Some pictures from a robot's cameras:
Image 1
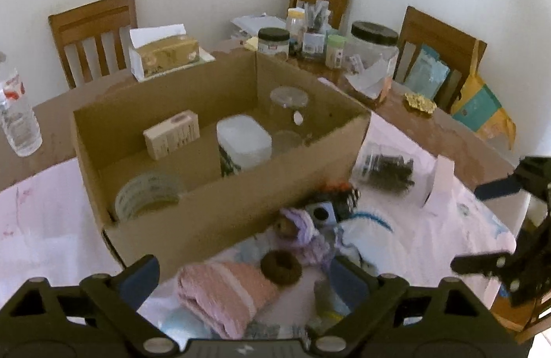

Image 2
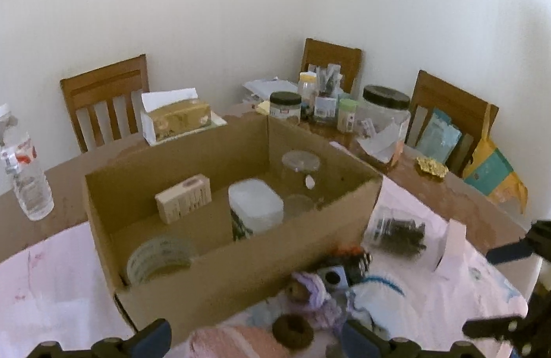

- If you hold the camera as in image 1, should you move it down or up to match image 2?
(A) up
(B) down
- A
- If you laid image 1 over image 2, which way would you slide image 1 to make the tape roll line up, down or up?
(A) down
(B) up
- A
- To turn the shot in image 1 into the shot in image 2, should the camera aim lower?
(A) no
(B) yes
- A
